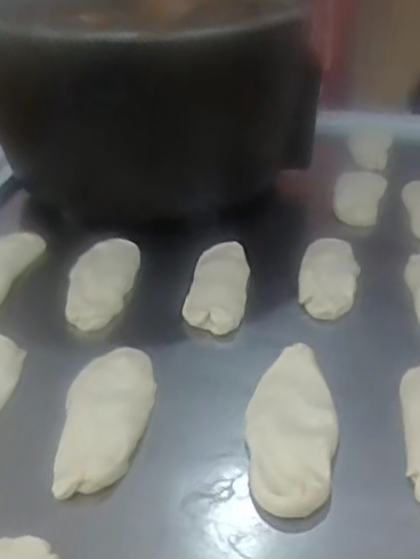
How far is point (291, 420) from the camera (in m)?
0.532
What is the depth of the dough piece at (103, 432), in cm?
55.9
